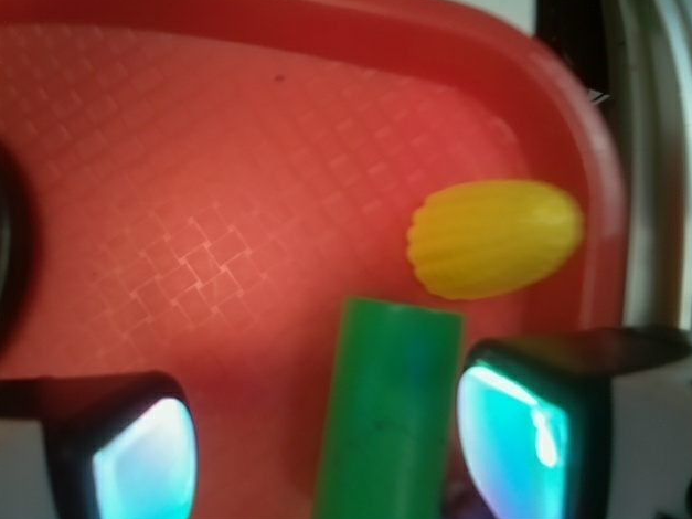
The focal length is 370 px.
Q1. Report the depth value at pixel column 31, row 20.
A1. 10 centimeters

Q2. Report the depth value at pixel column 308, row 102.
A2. 11 centimeters

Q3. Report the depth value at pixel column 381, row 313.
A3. 8 centimeters

